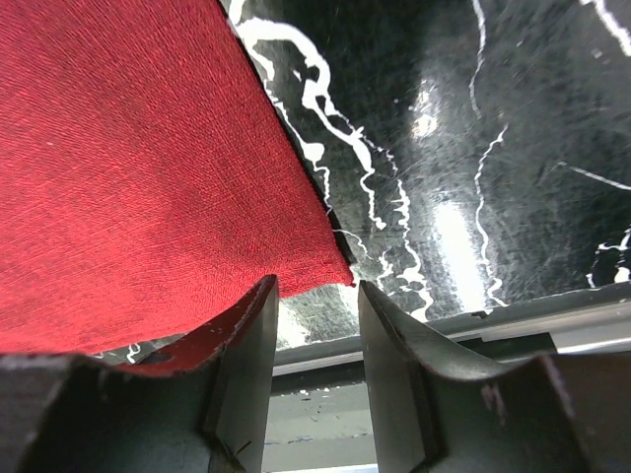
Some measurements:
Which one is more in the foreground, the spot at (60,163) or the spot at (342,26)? the spot at (342,26)
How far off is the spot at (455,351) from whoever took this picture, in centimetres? 8.2 centimetres
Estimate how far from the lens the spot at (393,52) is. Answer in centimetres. 10.4 centimetres
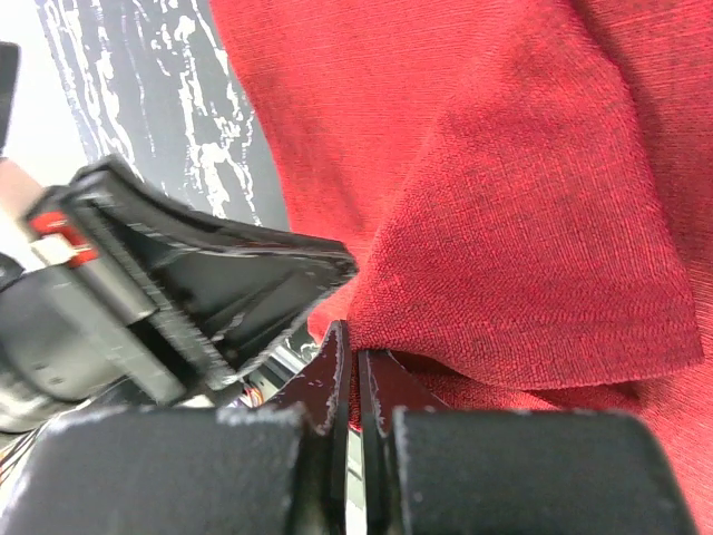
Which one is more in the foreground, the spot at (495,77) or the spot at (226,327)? the spot at (495,77)
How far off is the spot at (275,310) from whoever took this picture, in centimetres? 20.1 centimetres
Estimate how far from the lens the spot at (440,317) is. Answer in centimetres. 12.3 centimetres
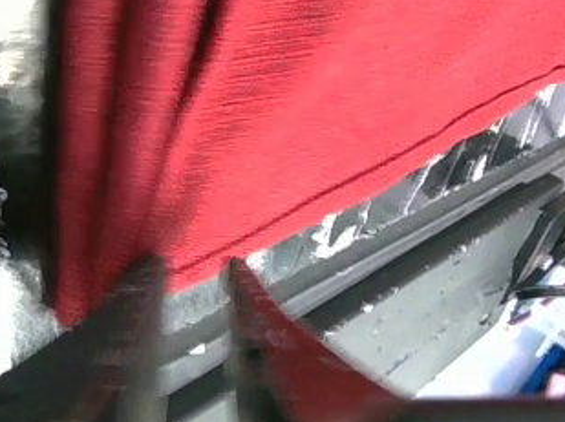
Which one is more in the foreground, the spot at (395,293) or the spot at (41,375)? the spot at (41,375)
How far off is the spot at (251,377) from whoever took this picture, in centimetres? 8.4 centimetres
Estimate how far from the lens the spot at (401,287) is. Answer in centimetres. 31.5 centimetres
